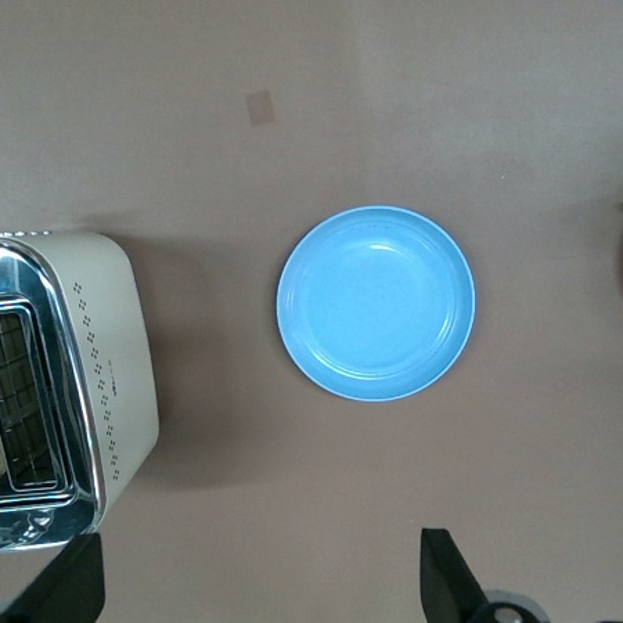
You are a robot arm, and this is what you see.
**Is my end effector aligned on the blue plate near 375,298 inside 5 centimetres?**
no

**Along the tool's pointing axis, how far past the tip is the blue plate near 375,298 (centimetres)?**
approximately 39.4 centimetres

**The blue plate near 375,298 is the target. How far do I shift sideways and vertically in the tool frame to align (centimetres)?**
right 8.8 centimetres and up 6.9 centimetres

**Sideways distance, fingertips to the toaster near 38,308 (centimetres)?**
left 17.9 centimetres

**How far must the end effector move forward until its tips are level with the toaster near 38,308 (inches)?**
approximately 8.9 inches

